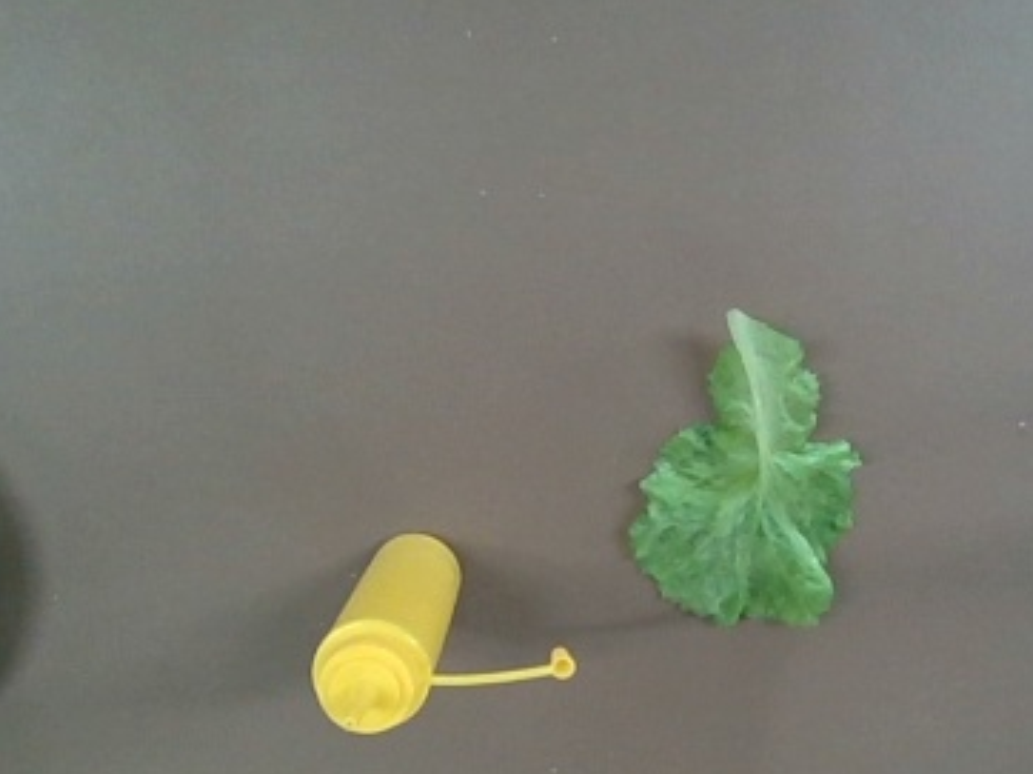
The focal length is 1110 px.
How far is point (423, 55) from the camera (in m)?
0.523
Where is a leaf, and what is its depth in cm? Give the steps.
Position in the image: (746, 512)
Opposite edges: (699, 613), (818, 382)
Apparent size = √((818 − 699)² + (613 − 382)²) = 260 px
Real size ≈ 13.7 cm
Distance from the camera = focal length × real size / apparent size = 1110 × 13.7 / 260 = 58.5 cm
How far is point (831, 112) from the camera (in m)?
0.544
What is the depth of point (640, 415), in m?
0.572
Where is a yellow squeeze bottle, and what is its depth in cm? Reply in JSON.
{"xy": [380, 655], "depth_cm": 41.7}
